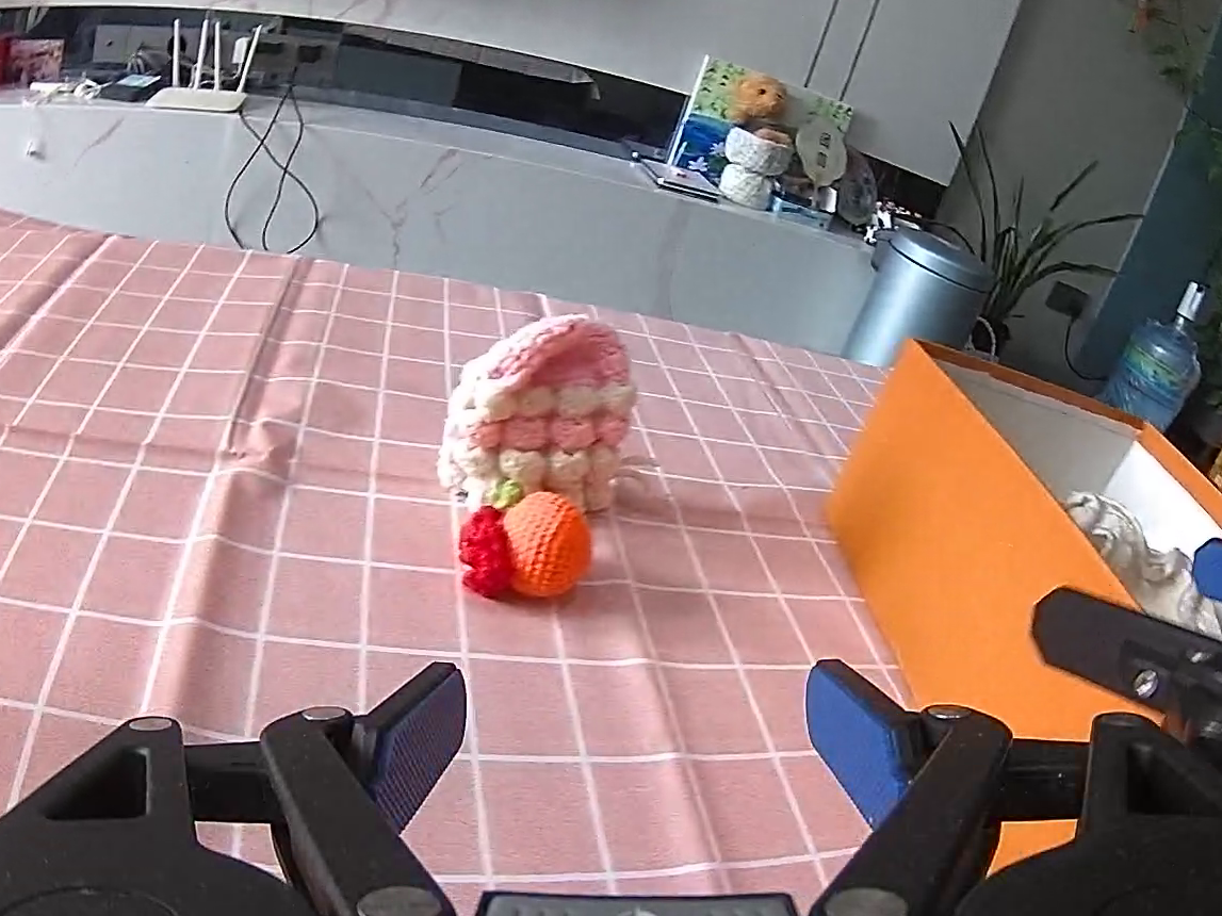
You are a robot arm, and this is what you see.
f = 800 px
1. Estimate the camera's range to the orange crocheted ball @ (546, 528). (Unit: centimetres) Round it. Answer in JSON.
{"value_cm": 31}
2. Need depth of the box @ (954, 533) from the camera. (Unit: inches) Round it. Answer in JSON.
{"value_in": 13}
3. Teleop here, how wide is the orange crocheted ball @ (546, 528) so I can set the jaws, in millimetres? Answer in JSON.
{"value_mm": 32}
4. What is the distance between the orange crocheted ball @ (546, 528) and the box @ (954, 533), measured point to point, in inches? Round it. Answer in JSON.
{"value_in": 7}
